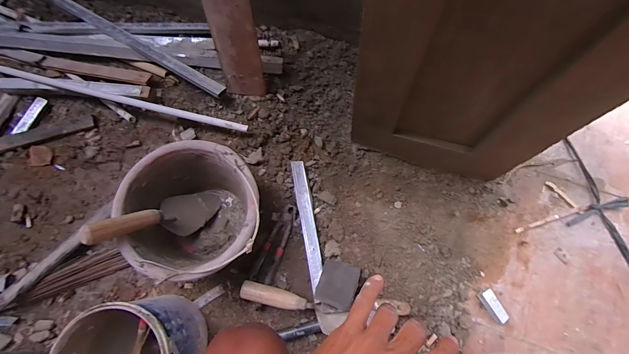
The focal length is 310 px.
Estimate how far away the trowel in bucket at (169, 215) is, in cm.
60.3
